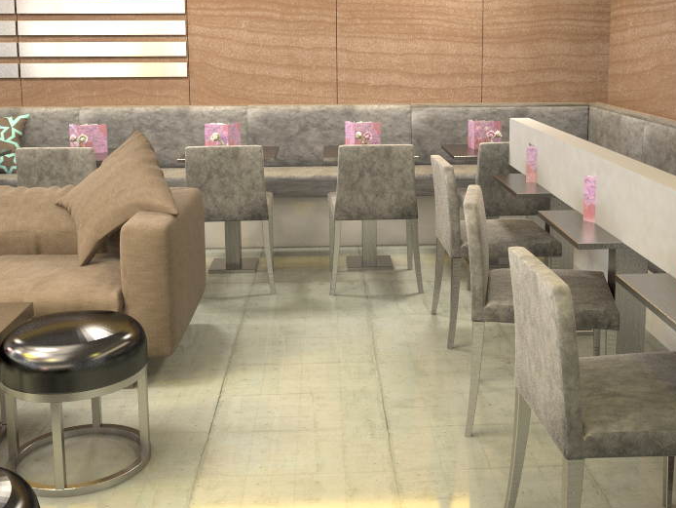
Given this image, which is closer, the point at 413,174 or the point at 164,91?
the point at 413,174

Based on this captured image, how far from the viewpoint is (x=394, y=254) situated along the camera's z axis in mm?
5157

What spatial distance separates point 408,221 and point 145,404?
2349mm

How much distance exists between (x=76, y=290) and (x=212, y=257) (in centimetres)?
197

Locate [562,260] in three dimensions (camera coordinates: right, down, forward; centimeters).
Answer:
(98, 3, 376)

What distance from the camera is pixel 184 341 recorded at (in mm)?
3774

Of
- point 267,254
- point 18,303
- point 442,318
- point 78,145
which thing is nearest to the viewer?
point 18,303

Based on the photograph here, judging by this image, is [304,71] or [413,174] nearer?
[413,174]

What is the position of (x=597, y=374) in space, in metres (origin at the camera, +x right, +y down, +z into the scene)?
(0.64, 0.29, 2.13)

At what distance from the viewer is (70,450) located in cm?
283

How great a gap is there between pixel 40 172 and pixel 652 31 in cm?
343

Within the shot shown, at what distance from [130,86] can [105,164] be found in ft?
7.43

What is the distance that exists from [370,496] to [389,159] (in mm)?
2049

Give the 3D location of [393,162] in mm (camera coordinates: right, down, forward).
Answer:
(271, -451, 4217)

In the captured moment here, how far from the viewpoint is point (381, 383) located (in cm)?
329

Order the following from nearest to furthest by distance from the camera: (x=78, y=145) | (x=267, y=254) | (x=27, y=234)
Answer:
1. (x=27, y=234)
2. (x=267, y=254)
3. (x=78, y=145)

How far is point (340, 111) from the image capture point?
547 centimetres

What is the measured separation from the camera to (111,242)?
3601 millimetres

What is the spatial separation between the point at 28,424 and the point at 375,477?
1.22 meters

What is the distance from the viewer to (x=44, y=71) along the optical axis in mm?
5539

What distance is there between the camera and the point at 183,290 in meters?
3.37

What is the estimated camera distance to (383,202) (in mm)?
4283
